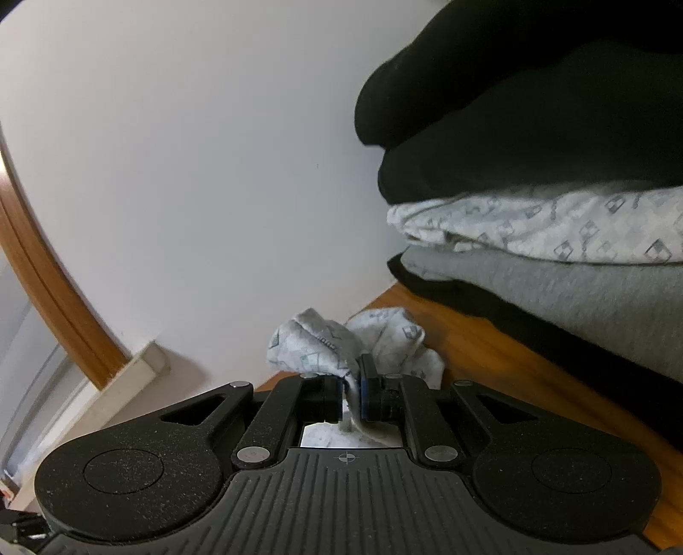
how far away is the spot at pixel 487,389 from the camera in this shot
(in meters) 0.09 m
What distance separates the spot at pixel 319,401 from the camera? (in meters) 0.09 m
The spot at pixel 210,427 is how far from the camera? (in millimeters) 62 mm
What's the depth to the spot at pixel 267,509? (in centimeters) 4 cm
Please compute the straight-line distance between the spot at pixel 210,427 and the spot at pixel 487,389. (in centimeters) 7 cm
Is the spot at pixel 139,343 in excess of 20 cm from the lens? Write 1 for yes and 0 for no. 1
